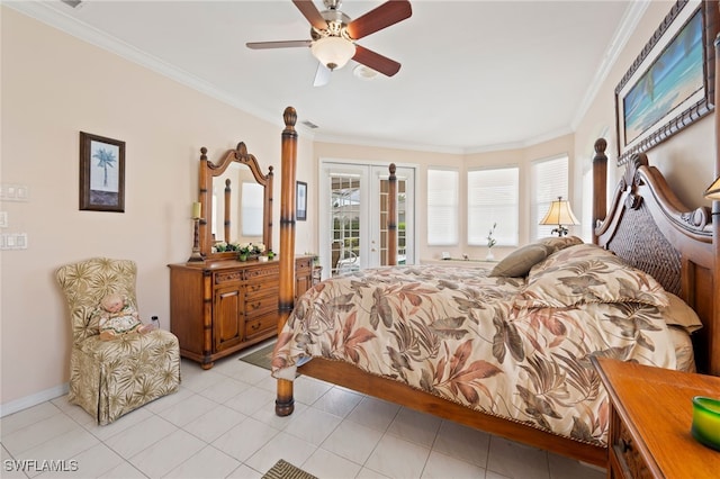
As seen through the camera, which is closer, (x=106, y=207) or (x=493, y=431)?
(x=493, y=431)

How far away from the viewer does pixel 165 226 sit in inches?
114

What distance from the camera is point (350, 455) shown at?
168 centimetres

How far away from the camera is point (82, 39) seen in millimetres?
2316

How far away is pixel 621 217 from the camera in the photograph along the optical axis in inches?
77.0

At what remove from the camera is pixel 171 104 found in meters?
2.92

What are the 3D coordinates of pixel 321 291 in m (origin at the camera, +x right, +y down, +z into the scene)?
(-0.25, 0.33, 1.93)

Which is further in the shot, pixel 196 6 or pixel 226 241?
pixel 226 241

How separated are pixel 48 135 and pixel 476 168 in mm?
5301

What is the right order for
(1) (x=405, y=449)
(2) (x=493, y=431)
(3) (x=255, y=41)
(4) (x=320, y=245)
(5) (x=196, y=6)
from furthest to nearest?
(4) (x=320, y=245), (3) (x=255, y=41), (5) (x=196, y=6), (1) (x=405, y=449), (2) (x=493, y=431)

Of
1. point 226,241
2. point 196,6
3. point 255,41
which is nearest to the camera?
point 196,6

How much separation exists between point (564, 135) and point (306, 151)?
3.72 metres

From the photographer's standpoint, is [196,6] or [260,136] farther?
[260,136]

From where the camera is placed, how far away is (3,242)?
199cm

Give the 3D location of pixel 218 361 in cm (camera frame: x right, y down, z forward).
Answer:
(-132, 114, 285)

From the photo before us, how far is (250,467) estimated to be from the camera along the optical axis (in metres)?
1.59

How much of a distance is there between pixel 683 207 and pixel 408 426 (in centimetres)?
184

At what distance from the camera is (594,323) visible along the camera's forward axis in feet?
4.10

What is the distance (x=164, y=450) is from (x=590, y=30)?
13.1 feet

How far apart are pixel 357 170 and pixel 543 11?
323 cm

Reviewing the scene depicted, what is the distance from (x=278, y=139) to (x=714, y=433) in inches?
171

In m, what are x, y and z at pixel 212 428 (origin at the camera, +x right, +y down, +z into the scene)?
(-0.92, 1.18, 1.89)

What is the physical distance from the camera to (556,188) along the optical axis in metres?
4.49
